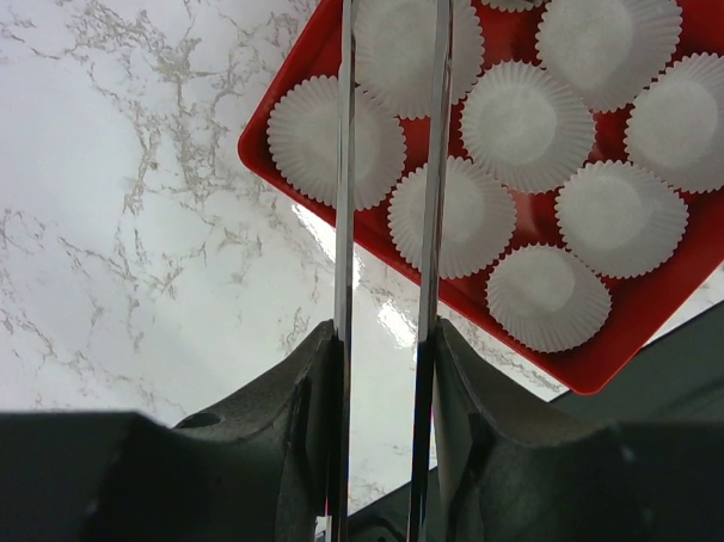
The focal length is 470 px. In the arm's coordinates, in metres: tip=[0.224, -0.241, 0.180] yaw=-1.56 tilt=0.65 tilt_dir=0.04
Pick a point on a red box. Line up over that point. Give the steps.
Red box: at (715, 28)
Going straight down, the gripper lands at: (391, 255)
Offset right in the picture ~ 0.168 m
Offset up in the picture ~ 0.119 m
Picture right, in the arm's axes = (cos(yaw), sin(yaw)) = (cos(-1.56), sin(-1.56)) = (0.011, -1.000)
Picture up, in the arm's axes = (-sin(yaw), cos(yaw)) = (1.000, 0.011)
Move = offset right * picture right + offset up * picture up = 0.168 * (0.011, -1.000) + 0.119 * (1.000, 0.011) = (0.121, -0.167) m
New position = tip + move = (0.224, -0.241) + (0.121, -0.167) = (0.345, -0.408) m
Distance to move = sqrt(0.121**2 + (-0.167)**2) = 0.206 m
Lined up to begin with (within 0.02 m)? 0.206 >= 0.02, so no
